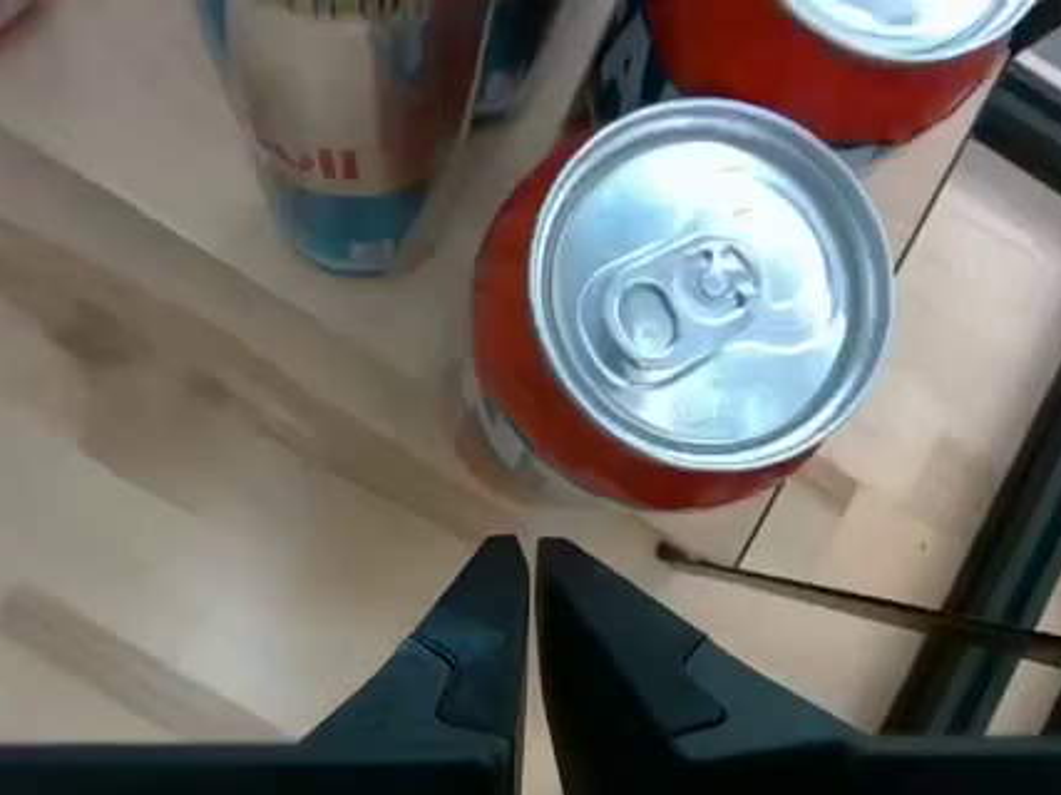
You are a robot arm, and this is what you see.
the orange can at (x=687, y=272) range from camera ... 11.4 cm.
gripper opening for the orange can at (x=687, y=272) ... 6.2 cm.
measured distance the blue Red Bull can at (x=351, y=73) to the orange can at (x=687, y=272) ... 5.8 cm.
